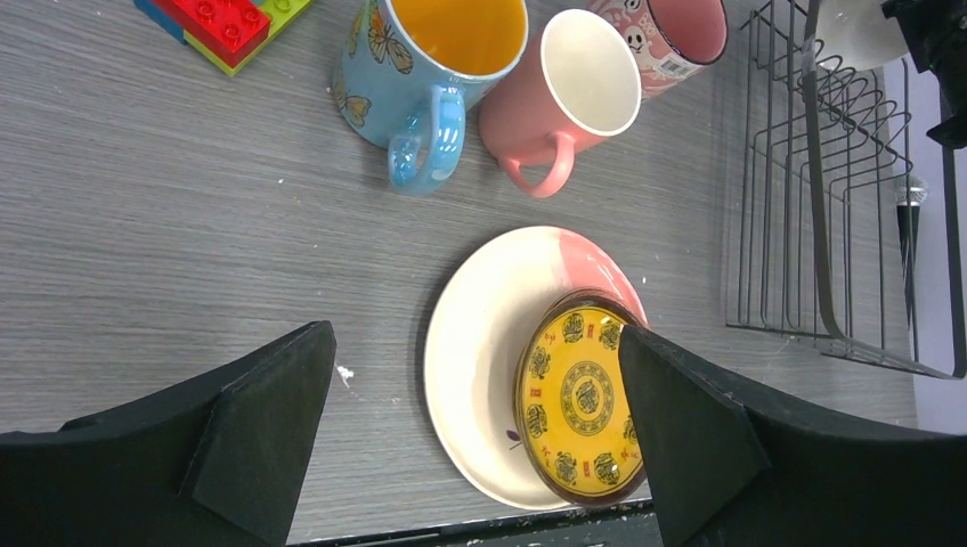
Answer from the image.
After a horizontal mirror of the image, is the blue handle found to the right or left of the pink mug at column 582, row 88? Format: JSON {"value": "right"}
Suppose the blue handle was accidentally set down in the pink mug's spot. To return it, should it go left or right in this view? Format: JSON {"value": "left"}
